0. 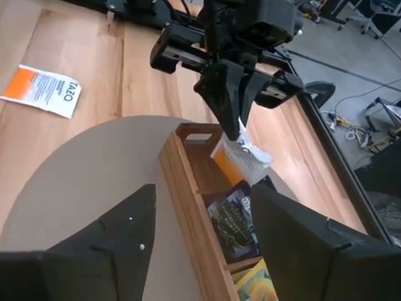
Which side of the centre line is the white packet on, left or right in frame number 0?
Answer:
left
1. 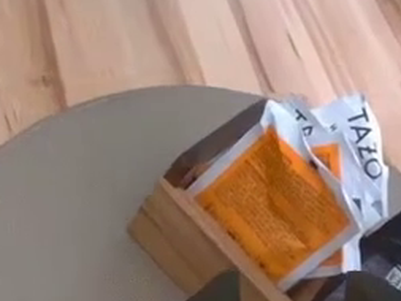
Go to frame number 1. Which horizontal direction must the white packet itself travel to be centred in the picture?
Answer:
left
